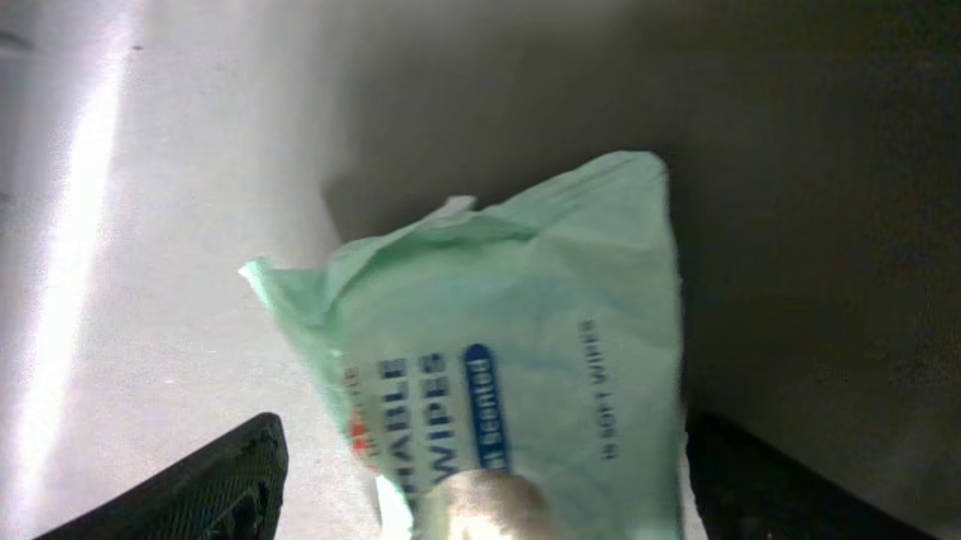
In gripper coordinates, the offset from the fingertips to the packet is 0.1 centimetres right, 2.6 centimetres up and 0.3 centimetres forward.
